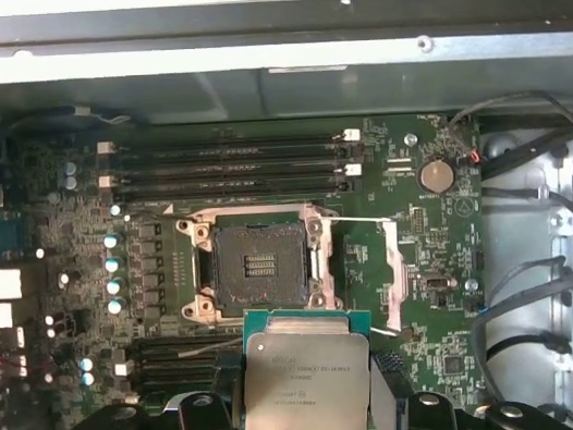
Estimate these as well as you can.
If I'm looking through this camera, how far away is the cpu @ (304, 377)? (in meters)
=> Approx. 0.147 meters
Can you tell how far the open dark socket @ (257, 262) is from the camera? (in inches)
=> Approx. 10.9 inches
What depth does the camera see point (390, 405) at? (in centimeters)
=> Approx. 12.1 centimeters
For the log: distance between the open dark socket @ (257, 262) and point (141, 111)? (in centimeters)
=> Approx. 11.7 centimeters
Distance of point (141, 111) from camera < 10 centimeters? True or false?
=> False
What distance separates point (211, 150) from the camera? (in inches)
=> Approx. 10.8 inches
